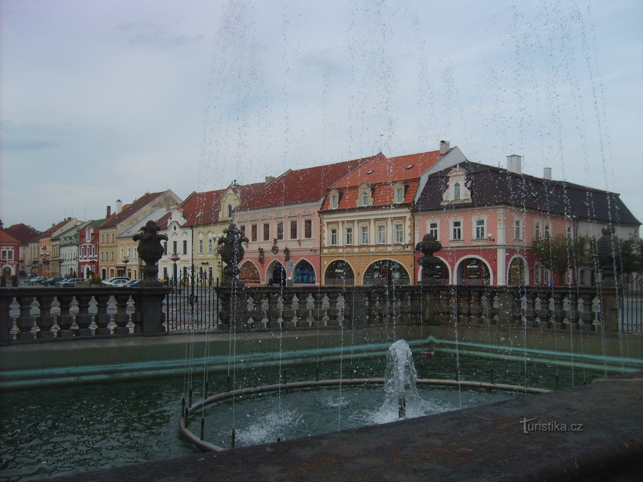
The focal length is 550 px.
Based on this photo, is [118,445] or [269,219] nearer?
[118,445]

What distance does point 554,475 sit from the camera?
69.6 inches

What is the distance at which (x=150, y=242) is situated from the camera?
30.9 feet

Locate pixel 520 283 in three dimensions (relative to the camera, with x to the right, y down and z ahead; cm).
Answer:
(1483, 317, 4112)

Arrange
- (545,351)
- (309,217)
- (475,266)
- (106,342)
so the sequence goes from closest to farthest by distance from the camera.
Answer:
1. (106,342)
2. (545,351)
3. (475,266)
4. (309,217)

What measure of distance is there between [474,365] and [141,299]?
601 cm

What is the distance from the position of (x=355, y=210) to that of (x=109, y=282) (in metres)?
23.6

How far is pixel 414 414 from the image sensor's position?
629cm

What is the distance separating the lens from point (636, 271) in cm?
4059

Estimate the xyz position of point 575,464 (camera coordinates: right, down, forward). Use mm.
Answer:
(853, 751, 1857)

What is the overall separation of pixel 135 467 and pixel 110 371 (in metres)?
6.79

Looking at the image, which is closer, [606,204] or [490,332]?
[490,332]

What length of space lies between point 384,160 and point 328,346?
4451 centimetres

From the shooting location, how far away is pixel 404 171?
48.7 meters

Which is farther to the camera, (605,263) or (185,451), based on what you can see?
(605,263)

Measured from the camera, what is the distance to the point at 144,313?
9352 mm

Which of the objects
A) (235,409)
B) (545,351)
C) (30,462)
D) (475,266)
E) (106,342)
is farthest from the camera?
(475,266)

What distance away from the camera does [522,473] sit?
1.73 m

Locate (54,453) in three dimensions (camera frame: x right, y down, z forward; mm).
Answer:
(-2338, 1857, 4832)

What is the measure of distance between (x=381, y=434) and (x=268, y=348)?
25.6 ft

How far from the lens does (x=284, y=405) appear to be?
22.1ft

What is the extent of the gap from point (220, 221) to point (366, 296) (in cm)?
5309

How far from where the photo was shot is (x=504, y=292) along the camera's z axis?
1091 centimetres
